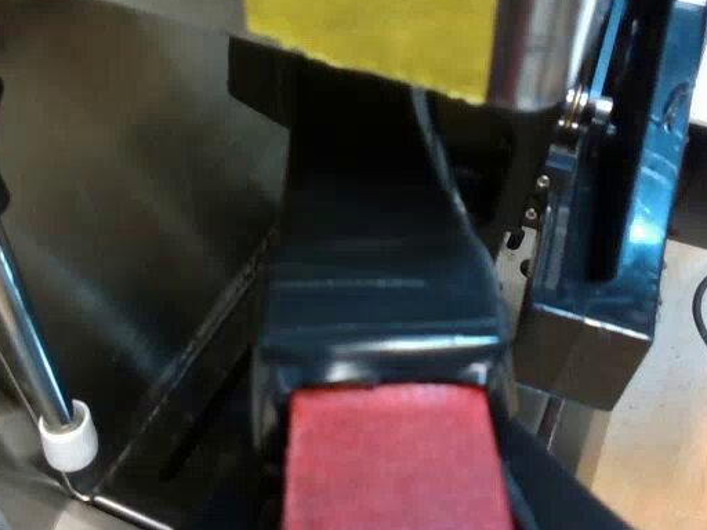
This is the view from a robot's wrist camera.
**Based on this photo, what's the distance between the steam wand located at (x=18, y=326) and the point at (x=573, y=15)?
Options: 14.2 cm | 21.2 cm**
14.2 cm

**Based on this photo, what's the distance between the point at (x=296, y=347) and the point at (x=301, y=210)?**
1.9 cm.

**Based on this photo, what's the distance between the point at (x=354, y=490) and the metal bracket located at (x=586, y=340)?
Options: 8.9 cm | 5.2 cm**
8.9 cm

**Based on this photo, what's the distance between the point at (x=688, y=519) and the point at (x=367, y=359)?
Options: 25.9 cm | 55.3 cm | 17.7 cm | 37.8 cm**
25.9 cm

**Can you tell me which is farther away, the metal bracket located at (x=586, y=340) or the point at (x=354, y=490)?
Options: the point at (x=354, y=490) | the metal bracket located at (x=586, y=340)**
the metal bracket located at (x=586, y=340)

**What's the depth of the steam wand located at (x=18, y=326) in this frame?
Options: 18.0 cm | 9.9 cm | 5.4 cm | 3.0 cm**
18.0 cm

